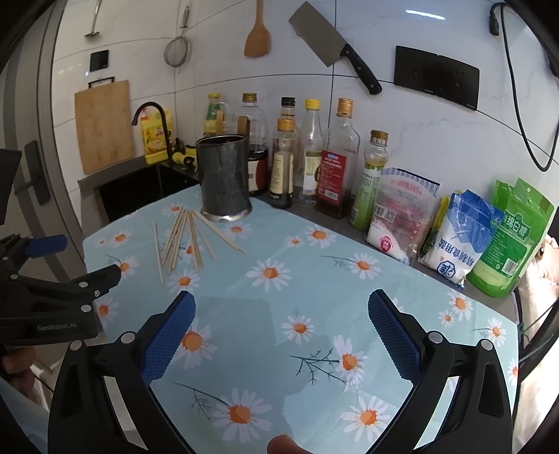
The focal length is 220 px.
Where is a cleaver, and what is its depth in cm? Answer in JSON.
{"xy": [332, 52], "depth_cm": 33.1}
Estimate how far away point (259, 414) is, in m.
0.157
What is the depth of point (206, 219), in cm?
44.2
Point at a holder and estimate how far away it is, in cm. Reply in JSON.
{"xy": [224, 182], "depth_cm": 39.8}
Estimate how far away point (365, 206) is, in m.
0.406
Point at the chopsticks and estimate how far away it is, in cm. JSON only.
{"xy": [193, 244], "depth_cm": 37.3}
